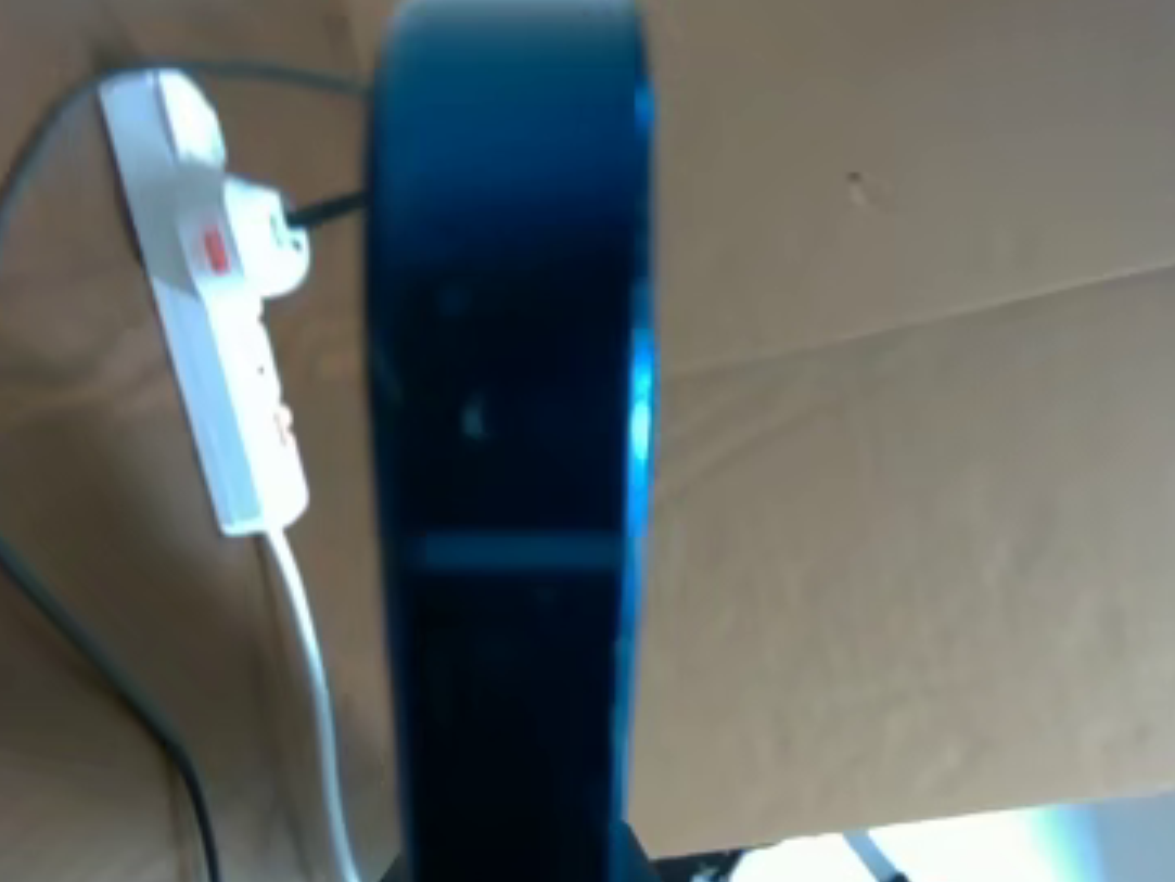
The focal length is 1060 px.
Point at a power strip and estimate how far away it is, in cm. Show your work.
Position in the image: (222, 252)
Opposite edges: (174, 71), (299, 513)
Apparent size = √((299 − 174)² + (513 − 71)²) = 459 px
Real size ≈ 20.4 cm
Distance from the camera = focal length × real size / apparent size = 1060 × 20.4 / 459 = 47.1 cm
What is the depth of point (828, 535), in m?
0.87
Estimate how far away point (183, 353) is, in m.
0.47
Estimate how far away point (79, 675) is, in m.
0.36
